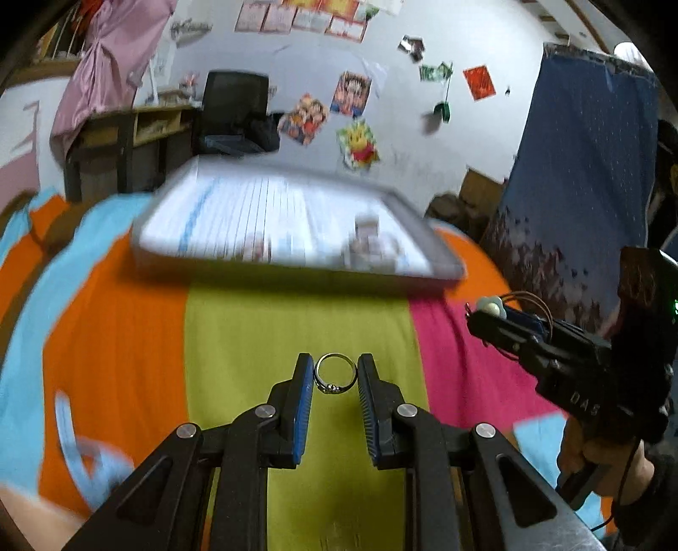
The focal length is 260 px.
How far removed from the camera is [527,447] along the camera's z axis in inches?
8.90

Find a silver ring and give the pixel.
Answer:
(335, 374)

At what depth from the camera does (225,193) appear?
0.310 meters

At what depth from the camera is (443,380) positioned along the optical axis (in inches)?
9.86

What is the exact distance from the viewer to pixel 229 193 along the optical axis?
1.030ft

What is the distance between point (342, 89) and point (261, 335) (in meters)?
2.050

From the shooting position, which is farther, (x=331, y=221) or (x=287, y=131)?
(x=287, y=131)

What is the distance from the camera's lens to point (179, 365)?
16.7 cm

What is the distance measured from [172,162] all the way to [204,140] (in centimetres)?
76.1

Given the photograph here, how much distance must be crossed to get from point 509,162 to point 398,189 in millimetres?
1405

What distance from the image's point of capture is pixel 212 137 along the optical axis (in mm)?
1144

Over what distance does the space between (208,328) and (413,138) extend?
7.451ft

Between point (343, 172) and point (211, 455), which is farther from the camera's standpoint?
point (343, 172)

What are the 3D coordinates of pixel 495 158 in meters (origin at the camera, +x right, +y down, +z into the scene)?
(1.660, -1.407, 2.038)

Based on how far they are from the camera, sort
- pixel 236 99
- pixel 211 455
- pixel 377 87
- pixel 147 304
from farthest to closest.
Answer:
pixel 377 87
pixel 236 99
pixel 147 304
pixel 211 455

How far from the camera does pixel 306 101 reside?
5.022ft

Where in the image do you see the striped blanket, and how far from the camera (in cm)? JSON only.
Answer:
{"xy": [297, 322], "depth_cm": 22.2}

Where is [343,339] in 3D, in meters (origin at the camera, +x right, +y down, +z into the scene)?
(0.008, 0.039, 0.231)

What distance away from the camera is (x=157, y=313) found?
181mm
